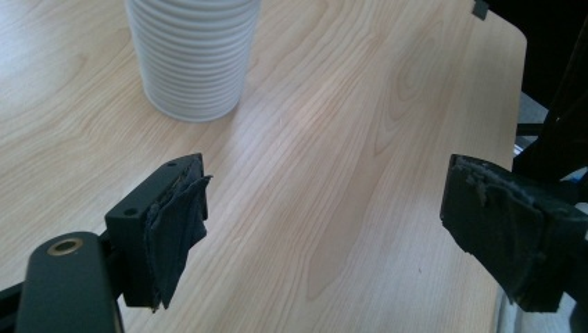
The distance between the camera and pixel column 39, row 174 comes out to 17.2 centimetres.
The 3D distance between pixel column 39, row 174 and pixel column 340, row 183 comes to 19.0 centimetres.
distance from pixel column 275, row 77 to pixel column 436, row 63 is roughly 19.4 centimetres
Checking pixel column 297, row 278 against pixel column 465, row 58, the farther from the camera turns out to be pixel column 465, row 58.
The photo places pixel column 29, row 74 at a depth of 19.8 centimetres.
